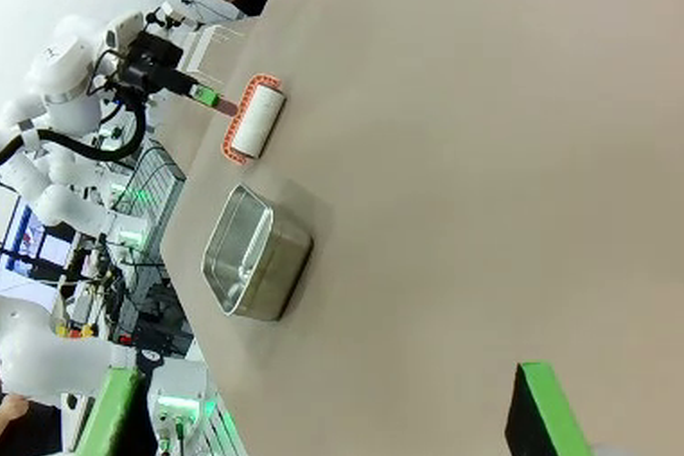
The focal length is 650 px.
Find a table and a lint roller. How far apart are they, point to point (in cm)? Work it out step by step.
Table: pixel (571, 128), depth ≈ 42.6 cm
Lint roller: pixel (252, 117), depth ≈ 92.5 cm
Difference in the image plane ≈ 29.6 cm
Depth difference = 92.5 - 42.6 = 49.9 cm
Distance = sqrt(difference in the image plane^2 + depth difference^2) = sqrt(29.6^2 + 49.9^2) = 58.0 cm
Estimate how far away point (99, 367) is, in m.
1.087
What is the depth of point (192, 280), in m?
1.016
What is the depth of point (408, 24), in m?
0.695
